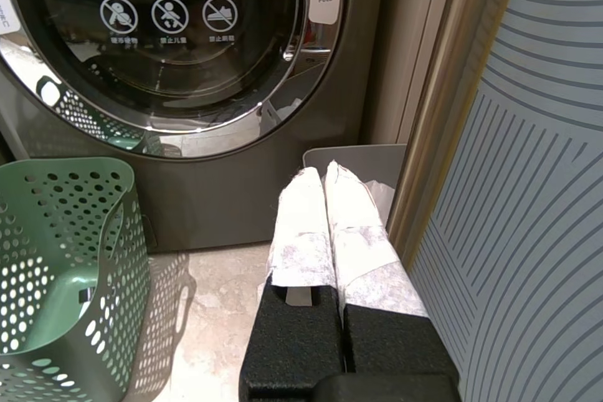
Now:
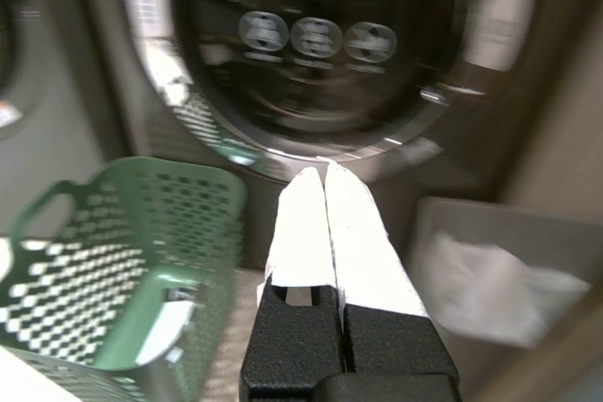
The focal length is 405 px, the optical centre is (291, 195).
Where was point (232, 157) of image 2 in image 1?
[117, 144]
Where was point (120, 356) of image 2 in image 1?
hidden
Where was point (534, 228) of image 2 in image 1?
[398, 161]
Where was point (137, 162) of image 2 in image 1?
[20, 167]
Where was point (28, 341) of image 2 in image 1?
out of view
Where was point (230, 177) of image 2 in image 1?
[119, 164]
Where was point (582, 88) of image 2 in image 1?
[405, 36]
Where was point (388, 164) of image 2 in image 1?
[266, 126]
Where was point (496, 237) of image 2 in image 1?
[370, 176]
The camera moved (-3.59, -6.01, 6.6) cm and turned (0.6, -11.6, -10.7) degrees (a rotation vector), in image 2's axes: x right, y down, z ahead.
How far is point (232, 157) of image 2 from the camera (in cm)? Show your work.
Same point in image 1: (117, 144)
Lens distortion: small
With the camera's turn undone = (117, 144) rotated by (-0.6, 11.6, 10.7) degrees = (218, 129)
Disparity in y = 129 - 157 = -28 px
Pixels from centre = 129 - 195 = -66 px
Depth = (focal length * move down - pixels from centre * move ahead) / disparity = (405 * (-6.01) - (-66) * 6.6) / (-28) = (-2434.05 - (-435.6)) / (-28) = -1998.45 / (-28) = 71.4 cm
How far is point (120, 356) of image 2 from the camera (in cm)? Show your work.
Same point in image 1: hidden, so can't triangulate
Depth by eye: about 77.4 cm
